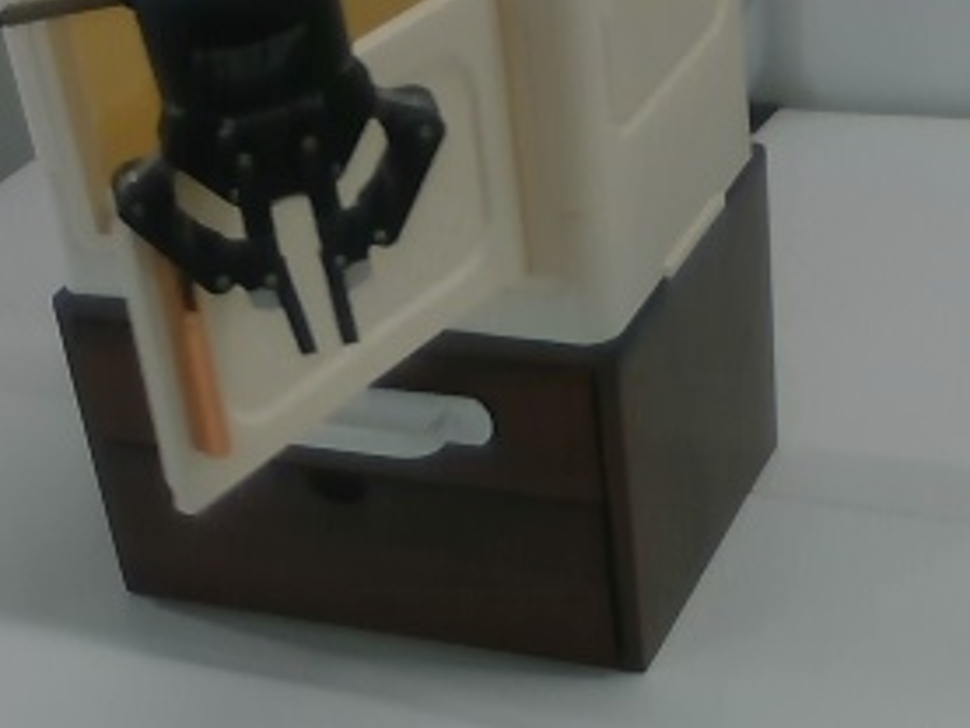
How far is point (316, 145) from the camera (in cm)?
80.6
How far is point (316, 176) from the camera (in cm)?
81.7
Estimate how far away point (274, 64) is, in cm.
76.3
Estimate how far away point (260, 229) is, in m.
0.827
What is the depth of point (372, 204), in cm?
85.3
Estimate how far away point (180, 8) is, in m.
0.751
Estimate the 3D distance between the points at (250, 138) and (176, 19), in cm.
6.7
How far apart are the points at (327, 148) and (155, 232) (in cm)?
7.5
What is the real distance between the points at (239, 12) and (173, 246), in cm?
11.3
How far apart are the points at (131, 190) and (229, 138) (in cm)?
4.4
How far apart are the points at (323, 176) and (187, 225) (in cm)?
5.8
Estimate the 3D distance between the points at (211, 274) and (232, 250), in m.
0.016
